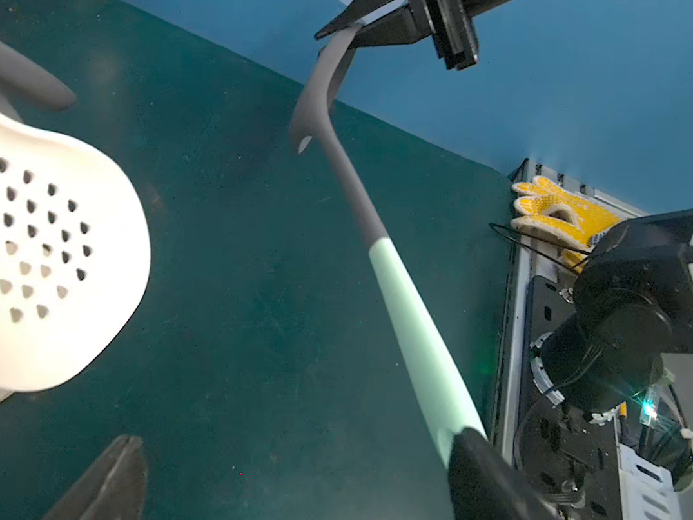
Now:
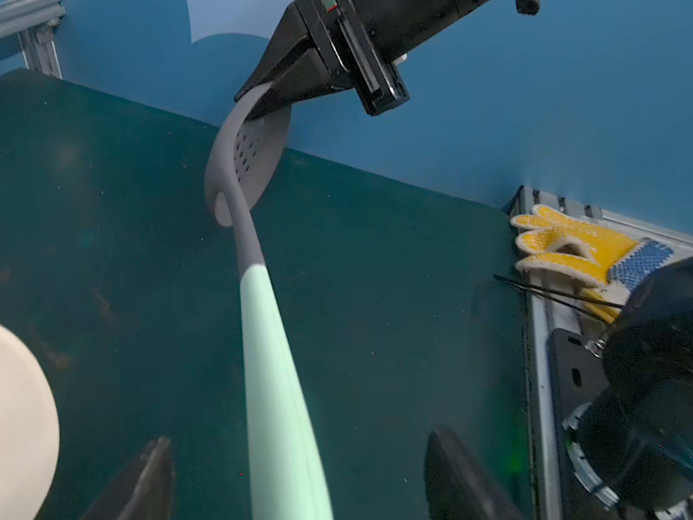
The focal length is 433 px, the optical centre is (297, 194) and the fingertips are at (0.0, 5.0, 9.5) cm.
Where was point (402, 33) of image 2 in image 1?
out of view
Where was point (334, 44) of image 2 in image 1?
[426, 3]
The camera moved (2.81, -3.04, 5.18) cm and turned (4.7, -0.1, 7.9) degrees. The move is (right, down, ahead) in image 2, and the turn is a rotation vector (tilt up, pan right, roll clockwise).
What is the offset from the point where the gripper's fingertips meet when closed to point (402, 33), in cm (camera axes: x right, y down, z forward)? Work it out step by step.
Match in image 1: out of view, so can't triangulate
Depth by eye ≈ 23.8 cm
Right of the camera ≈ 5.8 cm
Down from the camera ≈ -8.3 cm
Offset = (right, down, depth) - fingertips = (5.8, -8.3, 23.8) - (0.0, 5.0, 9.5) = (5.8, -13.3, 14.3) cm
Between the fingers? no
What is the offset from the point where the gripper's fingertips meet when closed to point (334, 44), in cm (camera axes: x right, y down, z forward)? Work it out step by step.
Match in image 1: (426, 3)
Lens distortion: small, but non-square pixels can throw off triangulation
Depth by eye ≈ 24.4 cm
Right of the camera ≈ 2.1 cm
Down from the camera ≈ -7.9 cm
Offset = (right, down, depth) - fingertips = (2.1, -7.9, 24.4) - (0.0, 5.0, 9.5) = (2.1, -12.9, 14.9) cm
Between the fingers? no
